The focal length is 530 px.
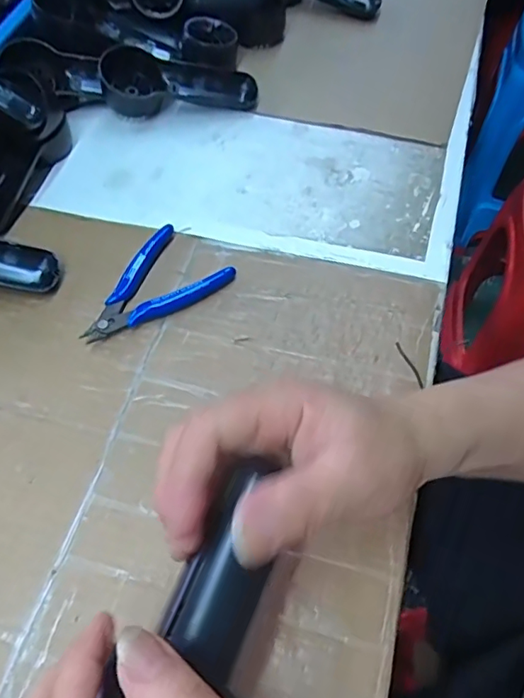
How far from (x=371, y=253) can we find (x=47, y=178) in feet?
1.021

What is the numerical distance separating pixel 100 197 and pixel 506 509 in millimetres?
425

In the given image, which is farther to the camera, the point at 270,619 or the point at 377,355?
the point at 377,355

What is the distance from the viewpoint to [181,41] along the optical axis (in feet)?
1.829

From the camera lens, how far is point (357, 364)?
0.382 metres

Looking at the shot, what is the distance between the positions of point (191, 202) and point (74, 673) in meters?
0.385

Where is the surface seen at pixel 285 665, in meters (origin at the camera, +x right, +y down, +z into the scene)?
(0.013, 0.169, 0.282)

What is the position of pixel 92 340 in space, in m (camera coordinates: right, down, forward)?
(-0.125, -0.006, 0.390)

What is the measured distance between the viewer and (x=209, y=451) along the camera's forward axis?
21.2 centimetres

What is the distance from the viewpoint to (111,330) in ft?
1.294

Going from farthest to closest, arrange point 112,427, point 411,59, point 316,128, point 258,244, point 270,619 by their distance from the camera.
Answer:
point 411,59
point 316,128
point 258,244
point 112,427
point 270,619

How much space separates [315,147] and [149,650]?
45.3 centimetres

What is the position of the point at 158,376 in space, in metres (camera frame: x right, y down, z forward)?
(-0.075, 0.020, 0.382)

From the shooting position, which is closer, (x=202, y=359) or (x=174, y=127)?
(x=202, y=359)

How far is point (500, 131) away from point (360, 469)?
3.945ft

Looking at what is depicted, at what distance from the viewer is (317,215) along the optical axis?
1.525 feet

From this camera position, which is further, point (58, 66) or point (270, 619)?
point (58, 66)

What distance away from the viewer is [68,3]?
54.0cm

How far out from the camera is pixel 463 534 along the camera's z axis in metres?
0.394

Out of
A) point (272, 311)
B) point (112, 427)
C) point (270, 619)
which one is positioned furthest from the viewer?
point (272, 311)

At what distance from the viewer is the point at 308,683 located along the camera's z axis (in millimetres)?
278

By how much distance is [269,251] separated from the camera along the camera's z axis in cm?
44.5

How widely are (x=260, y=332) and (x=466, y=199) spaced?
1099 millimetres
